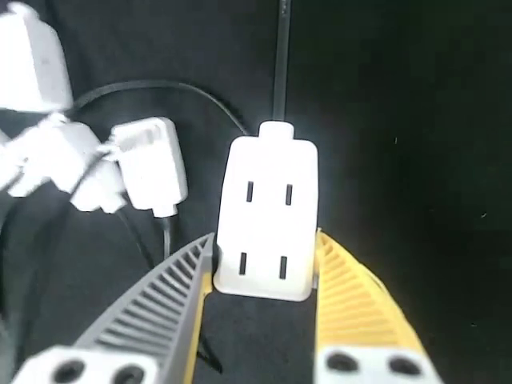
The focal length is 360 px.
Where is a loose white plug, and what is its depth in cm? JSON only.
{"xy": [150, 164], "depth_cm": 19.7}
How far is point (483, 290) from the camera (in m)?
0.216
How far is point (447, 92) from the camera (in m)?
0.199
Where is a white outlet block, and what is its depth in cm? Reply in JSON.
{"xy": [268, 204], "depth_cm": 12.7}
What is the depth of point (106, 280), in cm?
23.4
